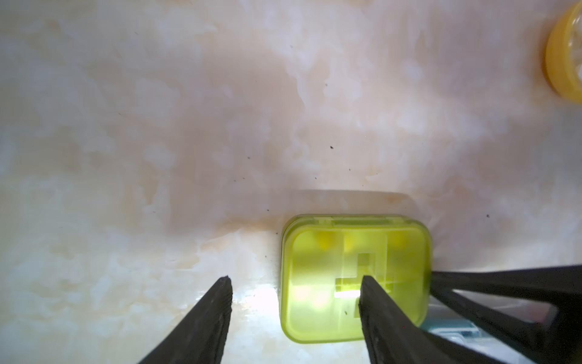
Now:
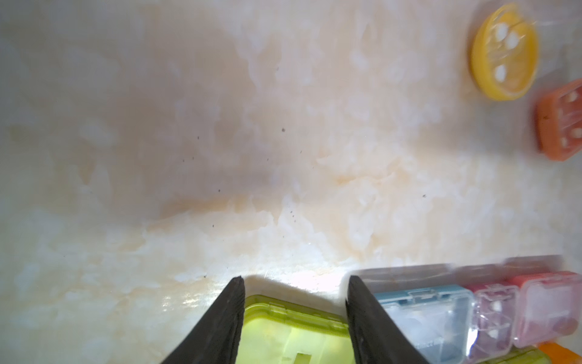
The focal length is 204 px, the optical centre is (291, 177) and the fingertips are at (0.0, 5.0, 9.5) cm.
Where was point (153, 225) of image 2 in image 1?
[207, 244]
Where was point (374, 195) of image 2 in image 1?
[429, 215]
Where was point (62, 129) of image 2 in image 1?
[130, 153]
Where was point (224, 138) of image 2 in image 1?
[273, 157]
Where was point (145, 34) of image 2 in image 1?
[202, 63]
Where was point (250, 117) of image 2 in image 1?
[298, 136]
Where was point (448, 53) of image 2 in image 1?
[516, 54]
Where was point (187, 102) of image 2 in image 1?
[238, 124]
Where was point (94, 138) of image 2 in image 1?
[156, 160]
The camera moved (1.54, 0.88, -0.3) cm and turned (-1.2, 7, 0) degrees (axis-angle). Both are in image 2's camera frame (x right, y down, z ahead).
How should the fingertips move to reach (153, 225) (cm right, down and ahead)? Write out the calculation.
Match in image 1: (207, 244)
Lens distortion: small
Without the rotation = (207, 244) rotated by (1.2, -7, 0) degrees = (177, 243)
Shift in x = 177 − 153 = 24 px
Pixels from centre = 177 − 291 = -114 px
Depth = (focal length × move right − pixels from centre × move ahead) / shift = (204 × 1.54 − (-114) × (-0.3)) / 24 = (314.16 − 34.2) / 24 = 279.96 / 24 = 11.7 cm
Right of the camera ≈ -7.9 cm
Down from the camera ≈ 2.6 cm
Offset = (right, down, depth) − fingertips = (-7.9, 2.6, 11.7) − (0.0, 5.0, 9.5) = (-7.9, -2.4, 2.2) cm
Would the fingertips close on that exact spot? no
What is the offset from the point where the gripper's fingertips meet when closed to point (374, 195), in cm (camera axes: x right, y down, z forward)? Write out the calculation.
Match in image 1: (429, 215)
Lens distortion: small
Without the rotation = (429, 215) rotated by (1.2, -7, 0) degrees = (395, 208)
Shift in x = 395 − 374 = 21 px
Pixels from centre = 395 − 291 = 104 px
Depth = (focal length × move right − pixels from centre × move ahead) / shift = (204 × 1.54 − 104 × (-0.3)) / 21 = (314.16 − (-31.2)) / 21 = 345.36 / 21 = 16.4 cm
Right of the camera = (x − centre x) × depth / focal length = (374 − 291) × 16.4 / 204 = 6.7 cm
Down from the camera = (y − centre y) × depth / focal length = (195 − 177) × 16.4 / 204 = 1.4 cm
Offset = (right, down, depth) − fingertips = (6.7, 1.4, 16.4) − (0.0, 5.0, 9.5) = (6.7, -3.6, 6.9) cm
Would the fingertips close on that exact spot? no
